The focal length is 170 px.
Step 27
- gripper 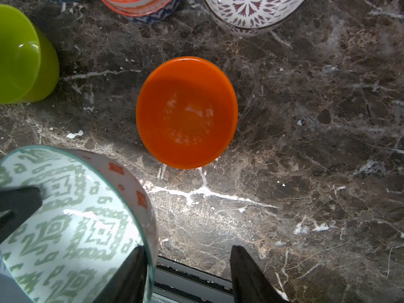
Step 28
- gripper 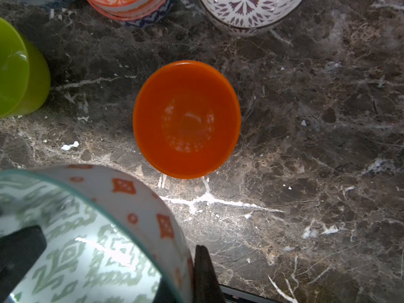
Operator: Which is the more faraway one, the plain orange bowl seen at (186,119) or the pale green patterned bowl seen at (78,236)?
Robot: the plain orange bowl
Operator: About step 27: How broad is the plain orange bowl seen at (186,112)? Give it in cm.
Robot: 11.1cm
